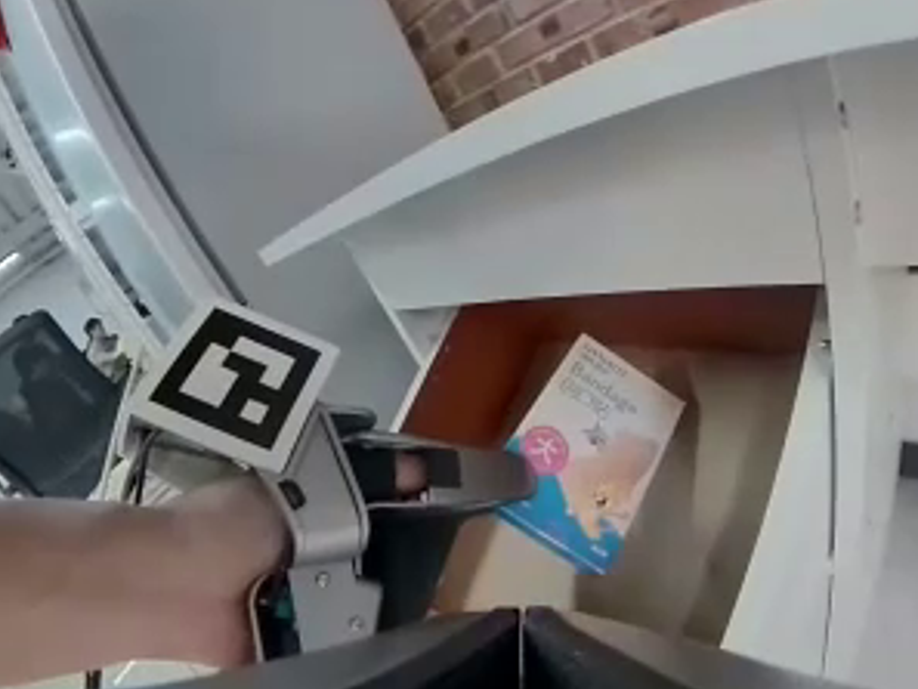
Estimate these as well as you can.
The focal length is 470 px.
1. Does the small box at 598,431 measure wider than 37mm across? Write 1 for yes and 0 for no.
1
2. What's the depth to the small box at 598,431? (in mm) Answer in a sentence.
Seen from the camera, the small box at 598,431 lies at a depth of 287mm.
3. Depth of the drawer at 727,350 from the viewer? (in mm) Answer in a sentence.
The camera sees the drawer at 727,350 at a depth of 317mm.
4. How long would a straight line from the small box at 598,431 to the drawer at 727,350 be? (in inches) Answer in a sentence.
Between the small box at 598,431 and the drawer at 727,350, the distance is 4.6in.
